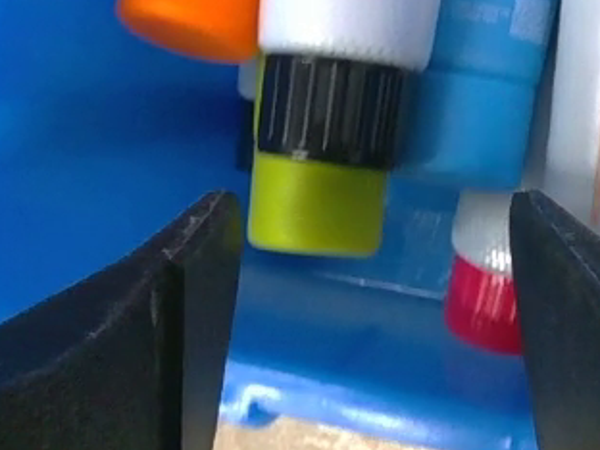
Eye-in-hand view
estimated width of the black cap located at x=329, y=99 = 25 millimetres
